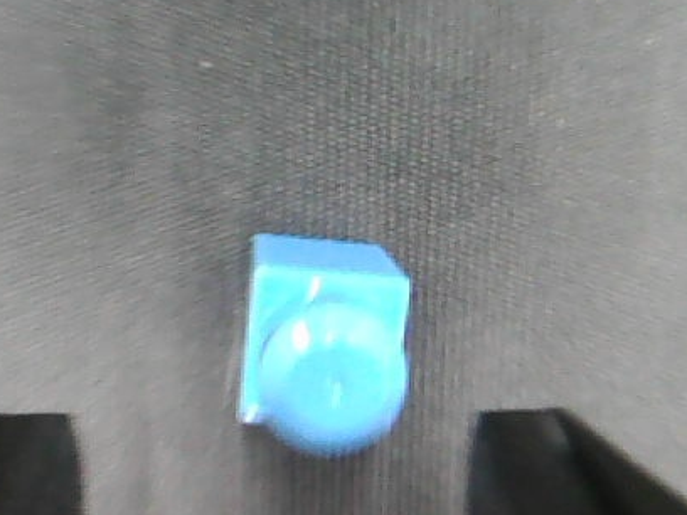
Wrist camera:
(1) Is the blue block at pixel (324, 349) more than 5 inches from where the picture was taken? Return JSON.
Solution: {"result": true}
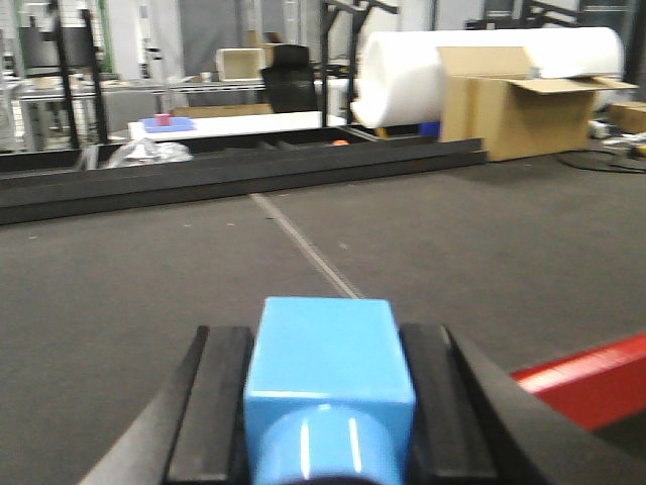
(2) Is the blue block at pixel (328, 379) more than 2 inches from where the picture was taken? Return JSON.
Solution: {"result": true}
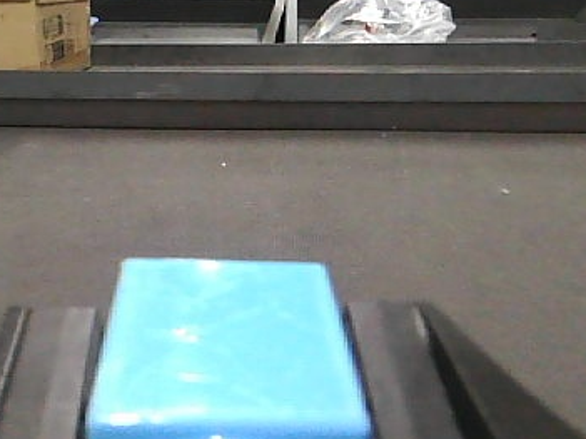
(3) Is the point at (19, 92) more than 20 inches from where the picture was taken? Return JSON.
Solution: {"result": true}
